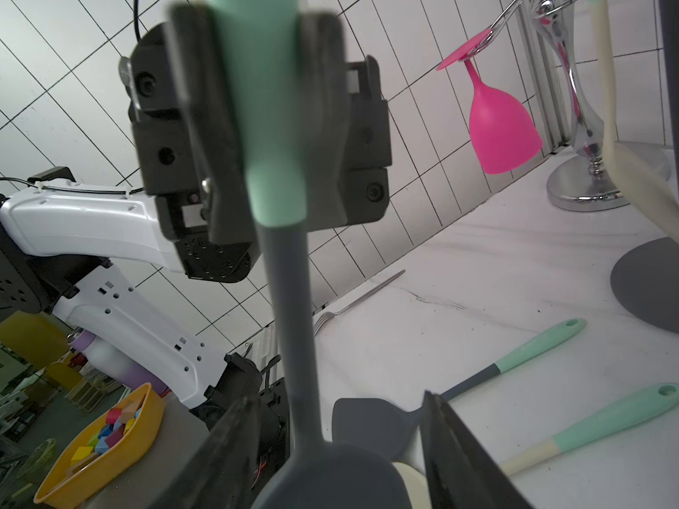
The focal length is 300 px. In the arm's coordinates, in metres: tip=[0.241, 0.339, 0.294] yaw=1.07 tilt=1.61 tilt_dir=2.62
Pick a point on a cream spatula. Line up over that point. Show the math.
Cream spatula: at (611, 113)
Where the gripper would land: (339, 412)
Error right in the image ≈ 0.237 m
Error up in the image ≈ 0.207 m
Image right, in the arm's axes = (cos(yaw), sin(yaw)) = (cos(1.07), sin(1.07)) = (0.480, 0.877)
Image up, in the arm's axes = (-sin(yaw), cos(yaw)) = (-0.877, 0.480)
Move = error right × image right + error up × image up = 0.237 × (0.480, 0.877) + 0.207 × (-0.877, 0.480) = (-0.068, 0.307) m
Target = tip + move = (0.241, 0.339) + (-0.068, 0.307) = (0.173, 0.646) m
Length of the move = √((-0.068)² + 0.307²) = 0.314 m
Lined up to begin with (within 0.02 m)? 0.314 ≥ 0.02, so no
